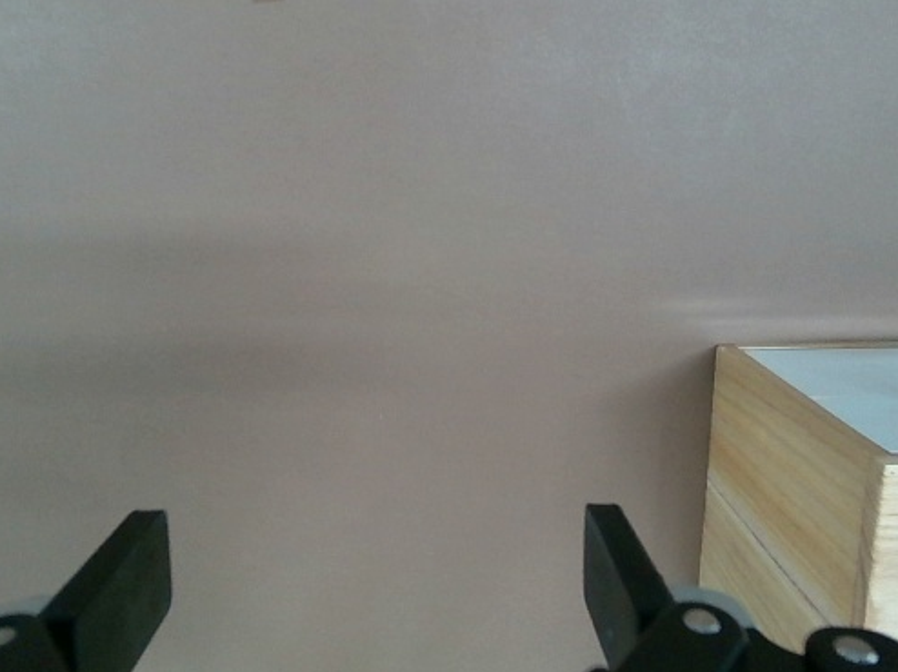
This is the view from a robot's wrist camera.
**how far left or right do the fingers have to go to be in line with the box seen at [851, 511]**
Right 24.5 cm

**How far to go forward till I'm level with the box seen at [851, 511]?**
21.3 cm

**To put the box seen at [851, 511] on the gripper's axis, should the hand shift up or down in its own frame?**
Down

